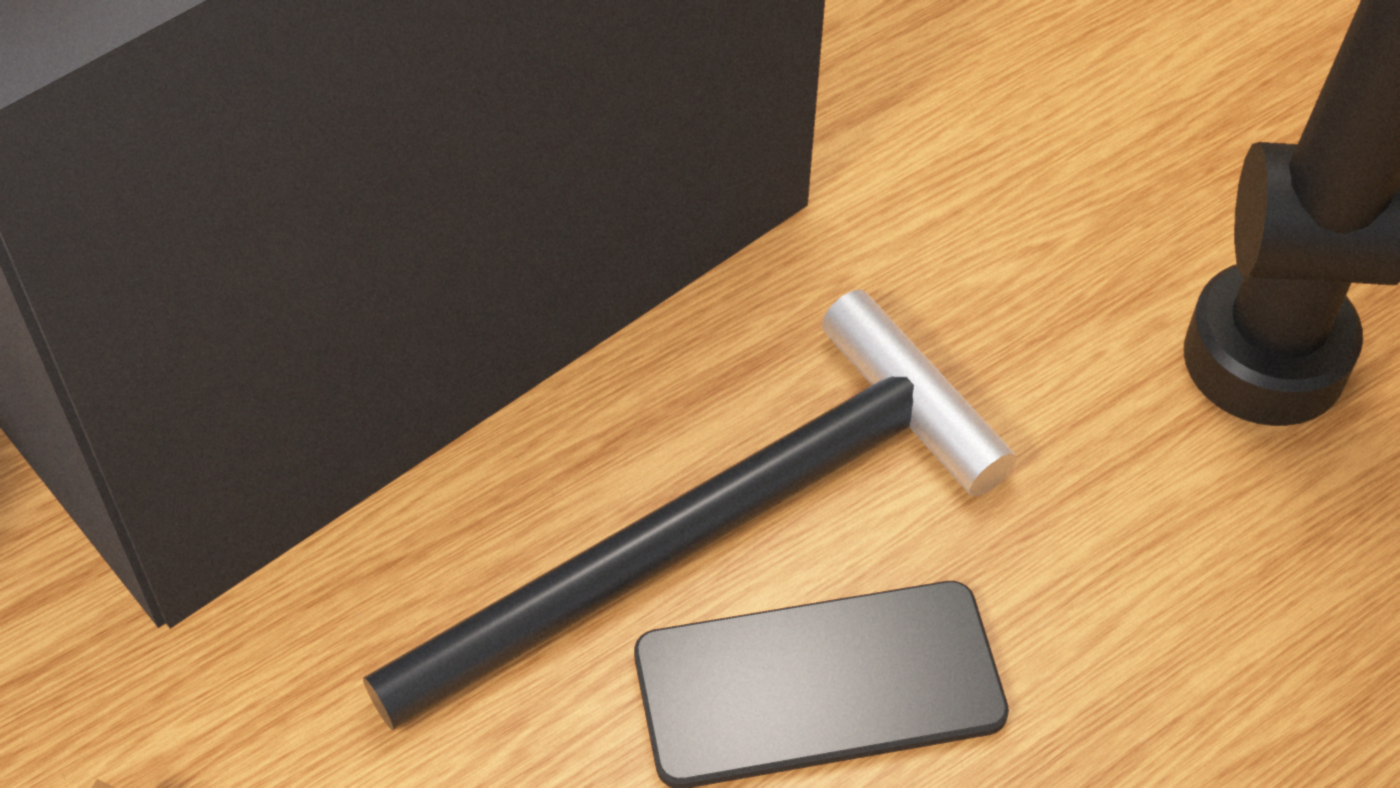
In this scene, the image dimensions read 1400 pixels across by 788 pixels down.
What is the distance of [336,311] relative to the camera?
79.5cm

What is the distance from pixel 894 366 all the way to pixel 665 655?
6.80 inches

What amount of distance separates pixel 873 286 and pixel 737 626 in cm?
20.2

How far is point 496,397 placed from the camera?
92.0 centimetres

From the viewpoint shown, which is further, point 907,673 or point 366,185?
point 907,673

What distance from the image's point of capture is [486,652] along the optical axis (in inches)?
32.85

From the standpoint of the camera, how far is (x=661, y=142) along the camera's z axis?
87.4 centimetres

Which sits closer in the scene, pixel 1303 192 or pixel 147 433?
pixel 147 433

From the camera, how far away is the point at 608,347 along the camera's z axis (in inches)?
37.45

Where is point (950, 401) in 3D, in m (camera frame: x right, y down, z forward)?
(0.112, 0.003, 0.903)

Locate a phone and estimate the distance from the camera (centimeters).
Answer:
[818, 684], 84.3 centimeters

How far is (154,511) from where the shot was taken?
800 mm

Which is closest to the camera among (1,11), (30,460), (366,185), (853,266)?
(1,11)

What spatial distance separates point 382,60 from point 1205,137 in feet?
1.59

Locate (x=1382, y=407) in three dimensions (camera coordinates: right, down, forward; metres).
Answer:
(0.316, 0.006, 0.936)

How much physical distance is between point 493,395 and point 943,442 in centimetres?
20.4

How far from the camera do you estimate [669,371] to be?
94.4 cm

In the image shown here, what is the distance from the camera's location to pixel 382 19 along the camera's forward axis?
0.70 m
